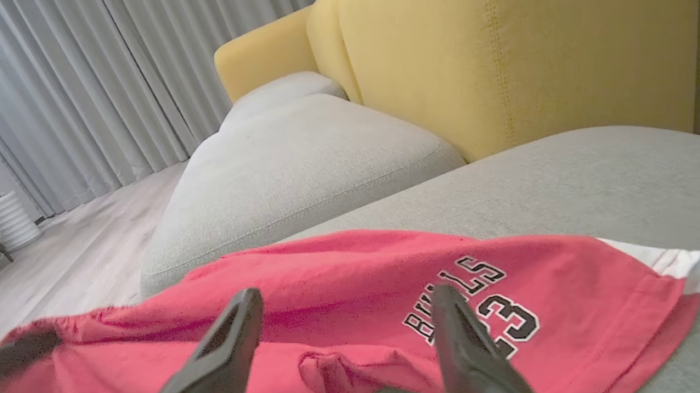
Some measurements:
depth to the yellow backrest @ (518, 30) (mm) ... 554
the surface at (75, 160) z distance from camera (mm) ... 3503
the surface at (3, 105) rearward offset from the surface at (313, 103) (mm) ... 2002
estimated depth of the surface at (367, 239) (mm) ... 278
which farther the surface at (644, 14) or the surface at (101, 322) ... surface at (644, 14)
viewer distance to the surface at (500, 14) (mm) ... 552
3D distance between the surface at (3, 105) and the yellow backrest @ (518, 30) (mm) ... 4034
